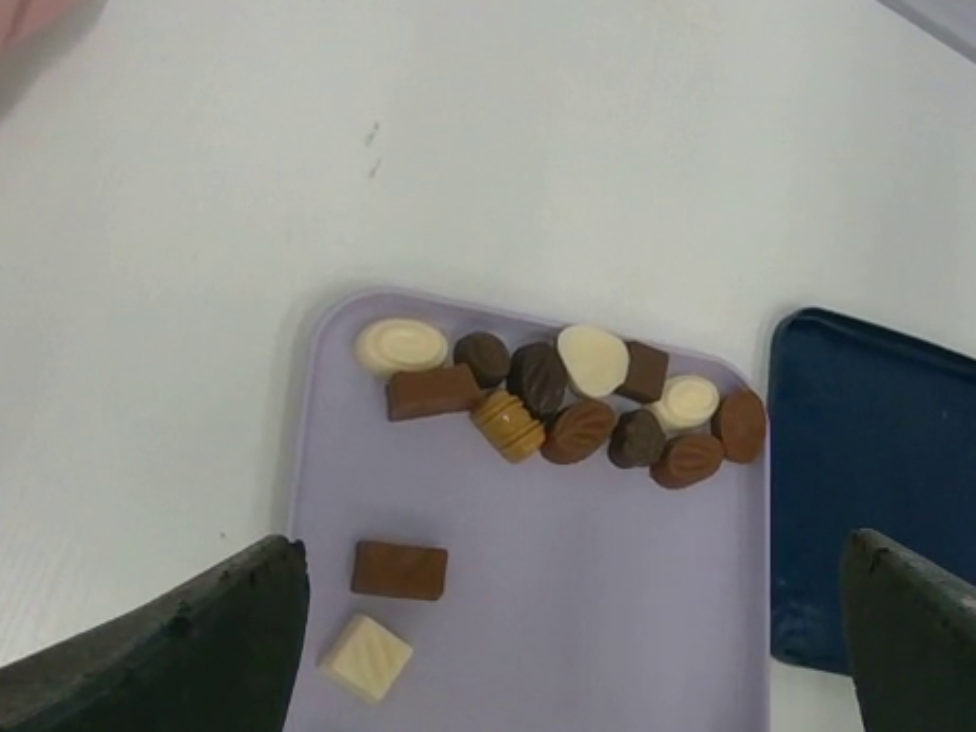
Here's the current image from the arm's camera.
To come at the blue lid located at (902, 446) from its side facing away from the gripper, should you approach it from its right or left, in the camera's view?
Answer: right
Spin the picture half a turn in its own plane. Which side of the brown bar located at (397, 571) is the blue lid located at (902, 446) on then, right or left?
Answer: left
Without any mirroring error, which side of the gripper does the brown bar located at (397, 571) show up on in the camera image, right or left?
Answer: left
